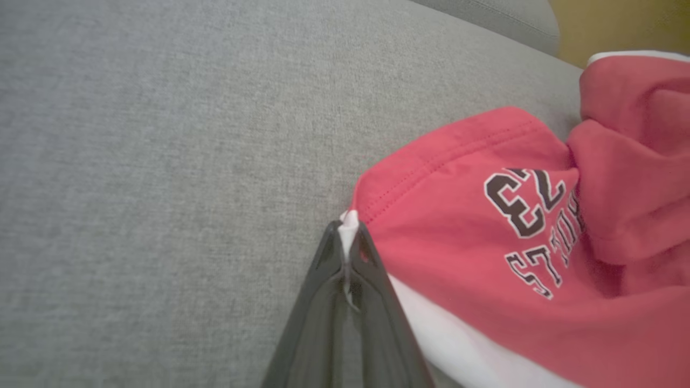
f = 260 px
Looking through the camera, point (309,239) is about 9.9cm away.
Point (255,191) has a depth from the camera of 10.1cm.
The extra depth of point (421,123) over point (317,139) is 2.5cm.
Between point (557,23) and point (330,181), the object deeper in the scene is point (557,23).
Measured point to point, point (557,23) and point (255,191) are 68.2cm apart.
